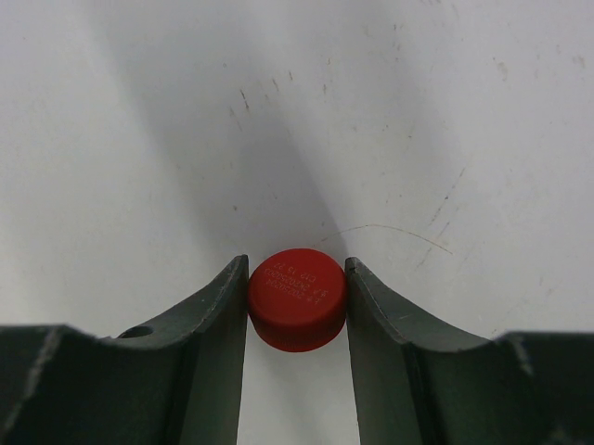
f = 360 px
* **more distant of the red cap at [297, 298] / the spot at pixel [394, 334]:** red cap at [297, 298]
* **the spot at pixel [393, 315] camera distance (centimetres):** 8.7
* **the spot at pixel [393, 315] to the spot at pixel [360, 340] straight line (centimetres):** 3.0
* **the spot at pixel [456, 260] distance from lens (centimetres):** 15.1
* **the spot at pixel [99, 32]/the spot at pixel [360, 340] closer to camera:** spot at pixel [360, 340]
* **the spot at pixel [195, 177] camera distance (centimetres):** 15.8
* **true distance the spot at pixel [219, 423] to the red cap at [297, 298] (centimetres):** 4.9
